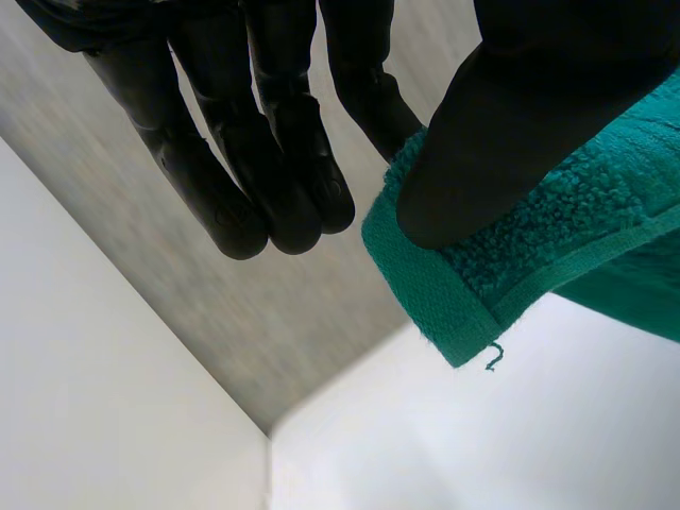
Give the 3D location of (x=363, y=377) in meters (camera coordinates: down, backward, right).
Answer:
(0.207, -0.725, 0.040)

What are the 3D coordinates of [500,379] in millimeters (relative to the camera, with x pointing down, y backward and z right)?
(154, -526, 203)

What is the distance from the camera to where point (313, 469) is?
1.962ft

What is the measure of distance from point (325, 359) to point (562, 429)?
438 millimetres

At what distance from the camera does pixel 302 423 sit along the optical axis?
721mm

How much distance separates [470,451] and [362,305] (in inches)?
13.65

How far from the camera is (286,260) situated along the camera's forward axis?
0.73m

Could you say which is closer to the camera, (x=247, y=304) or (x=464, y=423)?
(x=464, y=423)

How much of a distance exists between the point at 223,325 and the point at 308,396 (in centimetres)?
20.9

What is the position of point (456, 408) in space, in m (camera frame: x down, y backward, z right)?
(0.192, -0.532, 0.147)

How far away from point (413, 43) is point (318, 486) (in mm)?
708

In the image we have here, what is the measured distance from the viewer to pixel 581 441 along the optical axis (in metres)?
0.40

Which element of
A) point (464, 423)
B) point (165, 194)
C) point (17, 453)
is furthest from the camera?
point (165, 194)

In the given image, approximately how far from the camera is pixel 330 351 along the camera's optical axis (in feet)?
2.54

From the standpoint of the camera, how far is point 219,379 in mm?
748

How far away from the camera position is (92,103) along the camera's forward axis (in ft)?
2.06

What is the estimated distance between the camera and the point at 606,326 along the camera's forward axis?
49.2 centimetres

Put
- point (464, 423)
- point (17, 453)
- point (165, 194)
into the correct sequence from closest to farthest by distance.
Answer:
1. point (17, 453)
2. point (464, 423)
3. point (165, 194)

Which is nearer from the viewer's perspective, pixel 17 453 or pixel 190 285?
pixel 17 453

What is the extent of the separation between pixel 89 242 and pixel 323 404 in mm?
474

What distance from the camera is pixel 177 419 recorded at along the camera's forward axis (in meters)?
0.57

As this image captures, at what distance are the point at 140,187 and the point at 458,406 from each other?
0.57m
